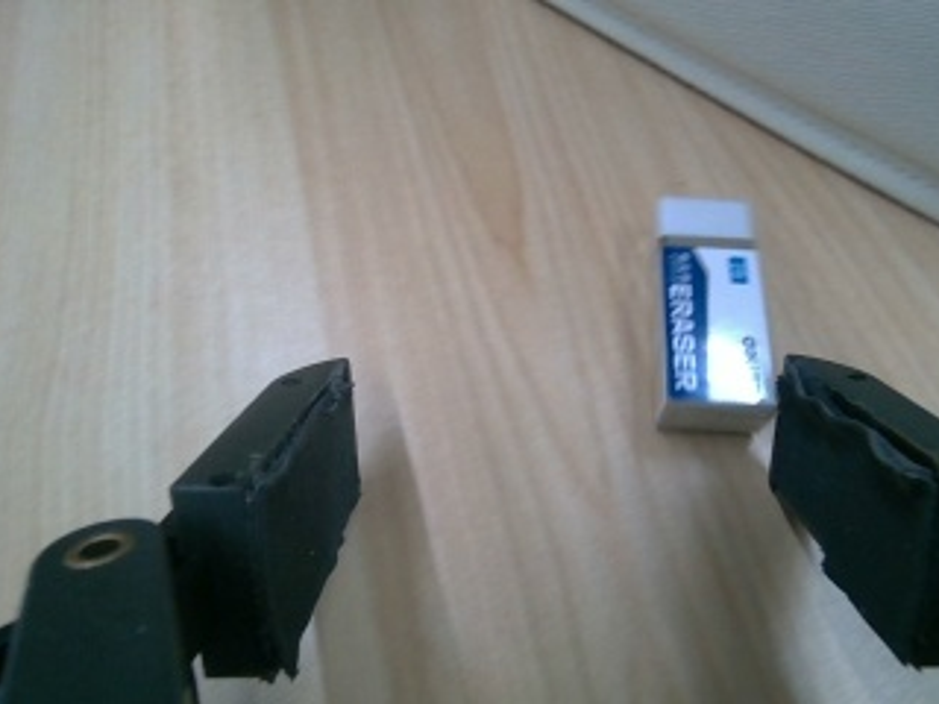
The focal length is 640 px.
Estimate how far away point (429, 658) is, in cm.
9.2
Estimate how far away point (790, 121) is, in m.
0.14
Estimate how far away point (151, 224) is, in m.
0.13
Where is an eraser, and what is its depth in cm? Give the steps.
Location: (717, 397)
Opposite edges: (664, 313), (764, 313)
Size in the image = 764 - 664 = 100 px
Actual size ≈ 1.6 cm
Depth = focal length * actual size / size in the image = 640 * 1.6 / 100 = 10.2 cm
